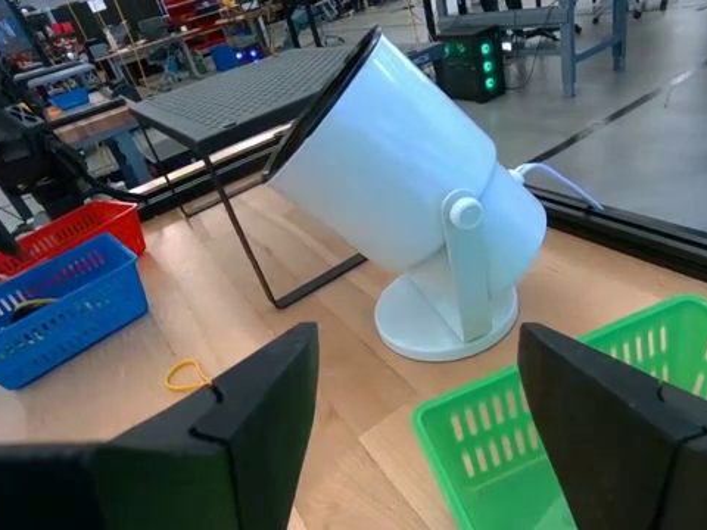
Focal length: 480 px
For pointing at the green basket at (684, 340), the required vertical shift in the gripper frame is down.
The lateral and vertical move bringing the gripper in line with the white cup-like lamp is 9 mm left and 19 mm up.
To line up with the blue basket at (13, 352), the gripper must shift left.
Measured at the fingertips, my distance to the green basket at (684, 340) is 189 mm.
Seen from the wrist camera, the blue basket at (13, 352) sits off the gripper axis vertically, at 146 mm down.
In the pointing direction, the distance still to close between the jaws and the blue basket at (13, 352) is 237 mm.
